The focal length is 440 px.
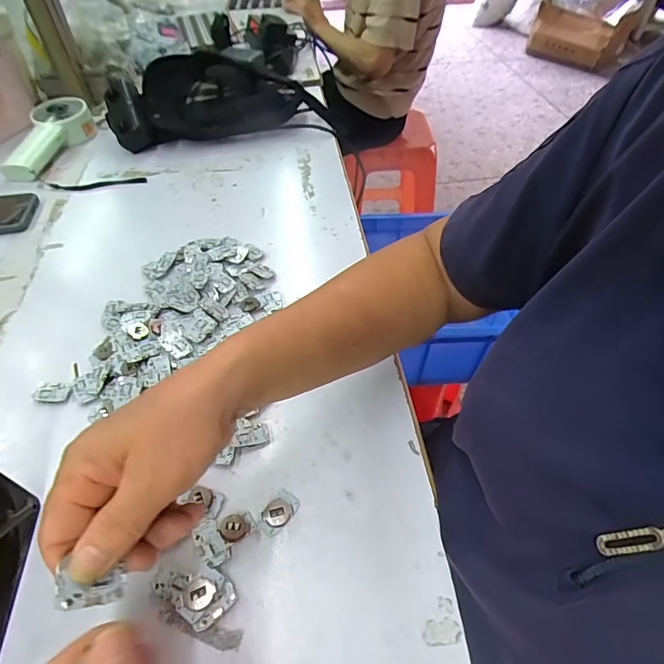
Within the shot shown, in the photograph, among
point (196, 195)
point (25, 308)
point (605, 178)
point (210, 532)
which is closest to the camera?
point (605, 178)

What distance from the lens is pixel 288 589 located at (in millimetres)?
283

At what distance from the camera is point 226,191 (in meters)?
0.582

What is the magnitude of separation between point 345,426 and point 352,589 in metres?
0.114

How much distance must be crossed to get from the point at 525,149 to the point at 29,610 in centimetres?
256.9

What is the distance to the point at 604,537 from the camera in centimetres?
18.6

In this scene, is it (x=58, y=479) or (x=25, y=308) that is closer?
(x=58, y=479)

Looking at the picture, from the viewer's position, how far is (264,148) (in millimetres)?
662

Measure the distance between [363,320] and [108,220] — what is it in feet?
1.323

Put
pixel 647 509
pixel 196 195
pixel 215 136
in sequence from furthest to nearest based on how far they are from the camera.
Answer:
pixel 215 136, pixel 196 195, pixel 647 509

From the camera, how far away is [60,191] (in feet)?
1.902

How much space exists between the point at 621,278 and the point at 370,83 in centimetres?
115.4

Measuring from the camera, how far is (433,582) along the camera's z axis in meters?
0.283

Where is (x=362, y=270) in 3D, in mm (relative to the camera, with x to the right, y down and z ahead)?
(23, -46, 331)

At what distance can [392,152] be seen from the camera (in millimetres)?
1293

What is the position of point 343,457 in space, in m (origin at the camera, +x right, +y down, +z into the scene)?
(0.009, 0.097, 0.339)

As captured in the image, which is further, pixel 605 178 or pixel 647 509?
pixel 605 178

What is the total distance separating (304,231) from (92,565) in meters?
0.395

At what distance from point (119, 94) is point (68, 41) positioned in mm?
144

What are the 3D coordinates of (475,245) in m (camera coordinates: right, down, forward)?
(0.095, -0.058, 0.293)

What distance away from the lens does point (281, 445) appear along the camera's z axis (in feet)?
1.138

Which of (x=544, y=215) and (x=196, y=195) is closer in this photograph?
(x=544, y=215)

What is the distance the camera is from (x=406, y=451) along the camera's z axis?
34.2 centimetres
